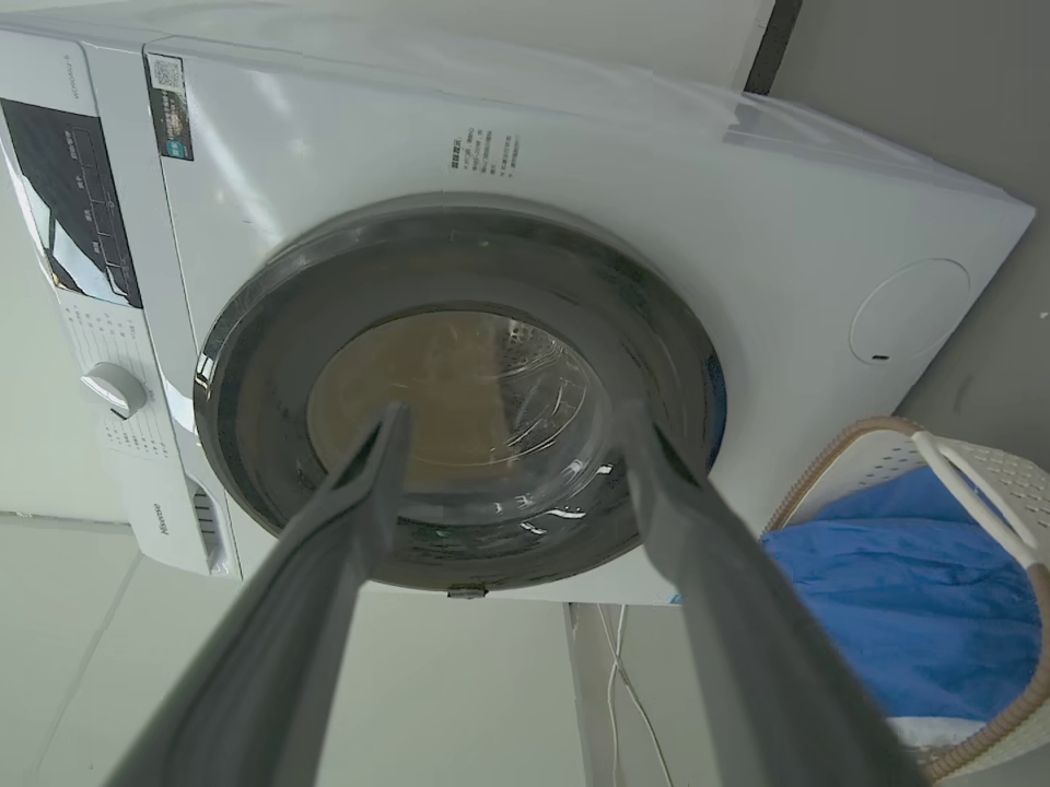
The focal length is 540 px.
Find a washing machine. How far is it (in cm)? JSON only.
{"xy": [364, 214], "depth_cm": 37.7}
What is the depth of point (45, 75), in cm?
34.6
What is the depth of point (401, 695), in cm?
125.2
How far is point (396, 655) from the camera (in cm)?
132.6
